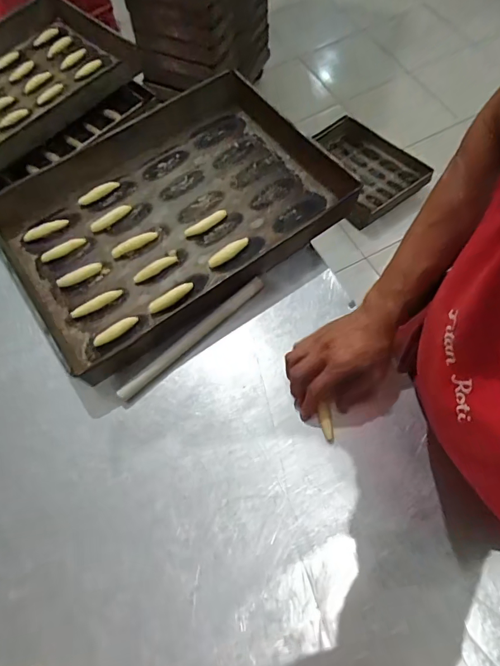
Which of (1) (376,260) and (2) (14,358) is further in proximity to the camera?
(1) (376,260)

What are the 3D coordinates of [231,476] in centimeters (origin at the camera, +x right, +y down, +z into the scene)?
(-2.4, 18.9, 52.9)

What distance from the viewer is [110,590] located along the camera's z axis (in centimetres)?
48.4

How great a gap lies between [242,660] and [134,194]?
0.707m

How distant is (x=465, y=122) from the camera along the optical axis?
1.980 metres

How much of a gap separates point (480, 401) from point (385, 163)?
1.771 m

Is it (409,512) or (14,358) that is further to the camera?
(14,358)

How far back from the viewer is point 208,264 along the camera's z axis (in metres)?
0.677

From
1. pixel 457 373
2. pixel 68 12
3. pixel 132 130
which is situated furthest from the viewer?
pixel 68 12

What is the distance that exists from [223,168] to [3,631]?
0.749 metres

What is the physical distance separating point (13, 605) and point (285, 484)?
36.7 cm

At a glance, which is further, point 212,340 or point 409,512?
point 212,340

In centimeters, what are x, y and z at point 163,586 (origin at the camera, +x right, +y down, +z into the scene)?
(-10.5, 31.0, 48.3)

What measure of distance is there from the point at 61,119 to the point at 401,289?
2.786ft

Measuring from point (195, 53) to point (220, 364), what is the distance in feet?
5.117

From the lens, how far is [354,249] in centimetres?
166.7

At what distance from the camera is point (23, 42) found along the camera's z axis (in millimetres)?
1046

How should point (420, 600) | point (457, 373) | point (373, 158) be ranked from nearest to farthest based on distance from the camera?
point (457, 373) < point (420, 600) < point (373, 158)

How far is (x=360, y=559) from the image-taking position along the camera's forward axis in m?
0.491

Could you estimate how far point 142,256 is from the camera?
679 millimetres

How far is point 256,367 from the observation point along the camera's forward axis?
0.599 metres

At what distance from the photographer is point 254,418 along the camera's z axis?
567mm

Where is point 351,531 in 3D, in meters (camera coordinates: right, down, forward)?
(0.128, 0.251, 0.503)
